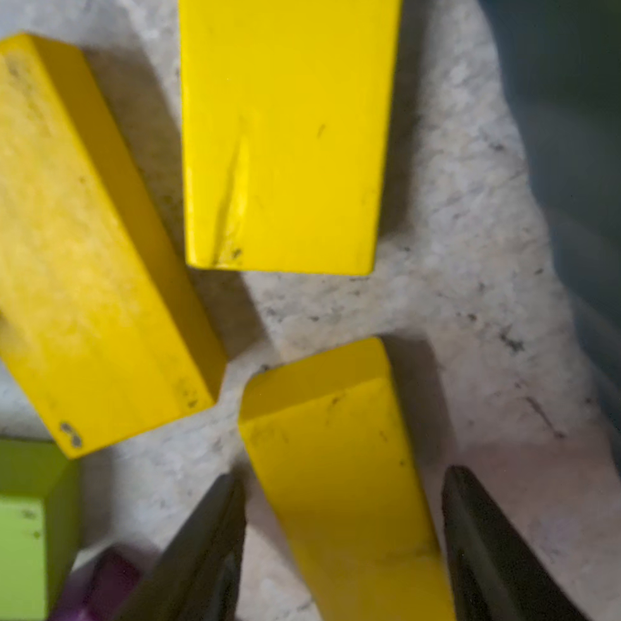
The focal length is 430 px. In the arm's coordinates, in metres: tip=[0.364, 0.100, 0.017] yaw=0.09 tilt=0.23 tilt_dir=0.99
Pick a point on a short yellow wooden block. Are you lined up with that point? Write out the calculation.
Short yellow wooden block: pixel (339, 416)
Spot straight below the gripper: (341, 507)
Error right in the image: about -0.001 m
Error up in the image: about 0.029 m
Image right, in the arm's axes = (cos(yaw), sin(yaw)) = (cos(0.09), sin(0.09)) = (0.996, 0.090)
Image up, in the arm's axes = (-sin(yaw), cos(yaw)) = (-0.090, 0.996)
Move = error right * image right + error up * image up = -0.001 * (0.996, 0.090) + 0.029 * (-0.090, 0.996) = (-0.004, 0.029) m
New position = tip + move = (0.364, 0.100) + (-0.004, 0.029) = (0.360, 0.129) m
Distance to move = sqrt((-0.004)^2 + 0.029^2) = 0.029 m
Lined up (within 0.02 m)? 0.029 >= 0.02, so no
